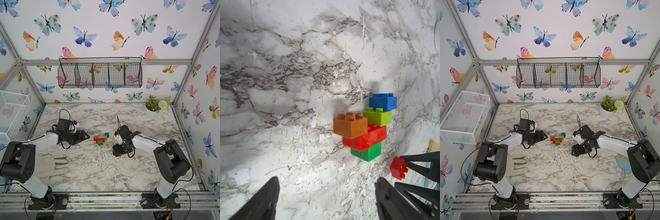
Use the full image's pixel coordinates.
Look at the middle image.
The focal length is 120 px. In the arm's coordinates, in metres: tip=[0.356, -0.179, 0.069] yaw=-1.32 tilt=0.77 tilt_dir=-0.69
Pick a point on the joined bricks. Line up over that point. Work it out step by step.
Joined bricks: at (364, 137)
Where the gripper would land: (295, 157)
Gap right in the image: about 0.076 m
Gap up in the image: about 0.018 m
Image right, in the arm's axes = (cos(yaw), sin(yaw)) = (cos(-1.32), sin(-1.32)) = (0.248, -0.969)
Image up, in the arm's axes = (-sin(yaw), cos(yaw)) = (0.969, 0.248)
Move = gap right * image right + gap up * image up = 0.076 * (0.248, -0.969) + 0.018 * (0.969, 0.248) = (0.036, -0.069) m
Target = tip + move = (0.356, -0.179) + (0.036, -0.069) = (0.392, -0.248) m
Distance to move = sqrt(0.036^2 + (-0.069)^2) = 0.078 m
Lined up already (within 0.02 m)? 0.078 >= 0.02, so no
